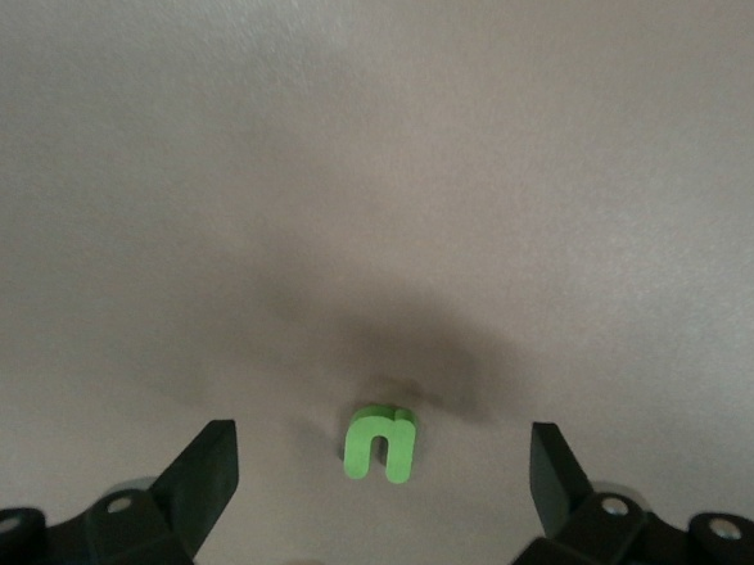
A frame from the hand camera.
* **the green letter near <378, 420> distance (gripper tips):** 1 cm
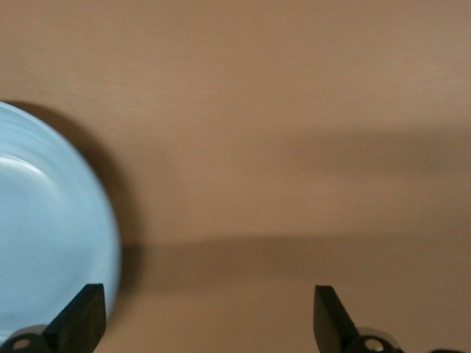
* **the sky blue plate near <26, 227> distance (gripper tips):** 17 cm
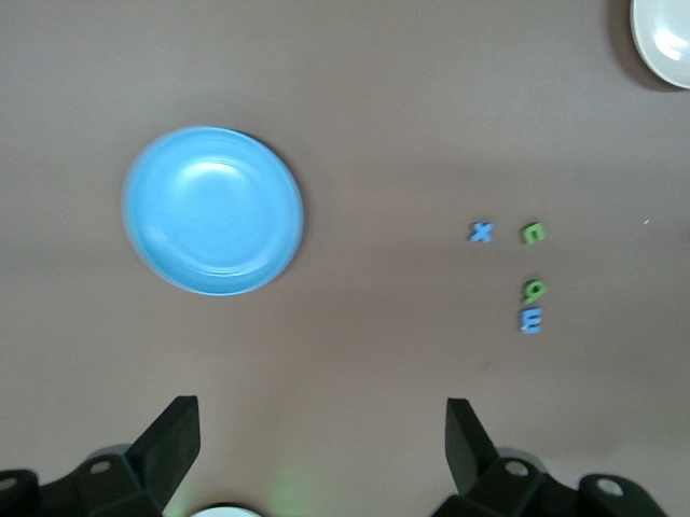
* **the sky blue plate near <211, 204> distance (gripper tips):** 39 cm
